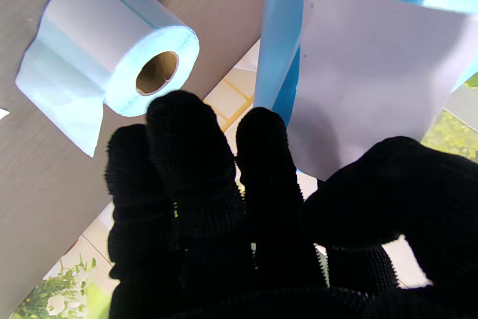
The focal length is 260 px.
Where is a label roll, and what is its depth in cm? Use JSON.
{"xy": [109, 65], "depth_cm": 16.3}
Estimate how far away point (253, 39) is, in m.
0.455
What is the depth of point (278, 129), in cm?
10.0
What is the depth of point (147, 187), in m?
0.090
